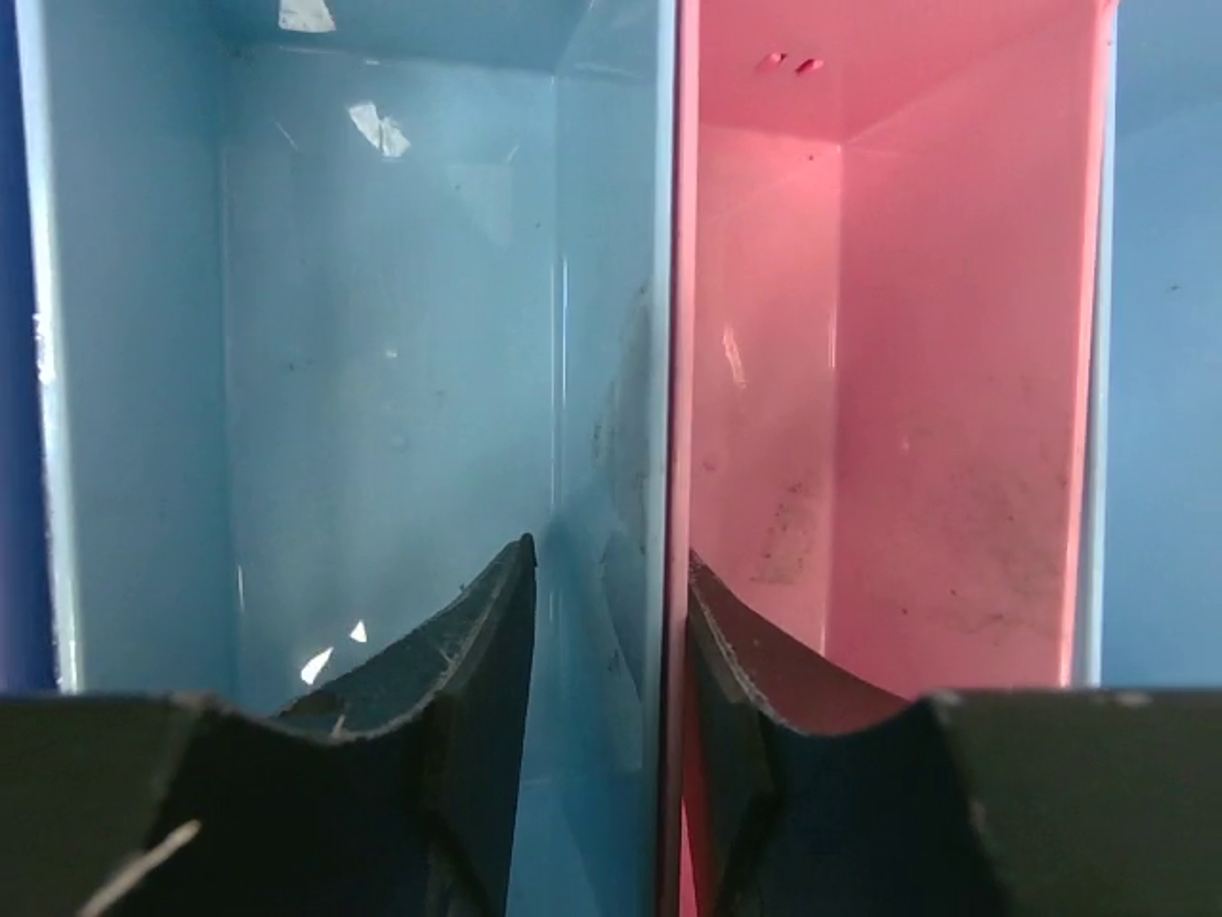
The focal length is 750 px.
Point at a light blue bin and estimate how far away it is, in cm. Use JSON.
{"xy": [354, 237], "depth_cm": 17.1}
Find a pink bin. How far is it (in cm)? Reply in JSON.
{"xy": [892, 157], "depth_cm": 19.1}
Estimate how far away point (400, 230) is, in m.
0.173
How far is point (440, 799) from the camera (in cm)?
6.8
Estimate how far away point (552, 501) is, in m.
0.181
